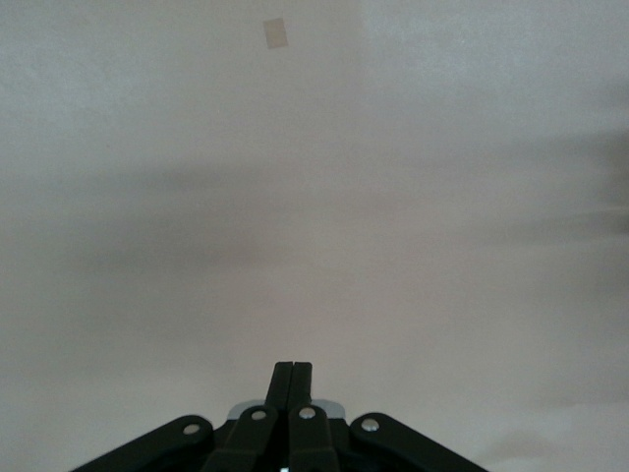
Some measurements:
depth offset the surface at (153, 291) relative to the surface at (418, 15) - 4.7 inches
depth to the surface at (233, 225) - 20.3 inches
the surface at (125, 165) depth - 19.1 inches
depth reading for the surface at (560, 33) - 17.3 inches
estimated depth of the surface at (505, 105) - 18.3 inches
the surface at (386, 184) depth from viewpoint - 19.6 inches
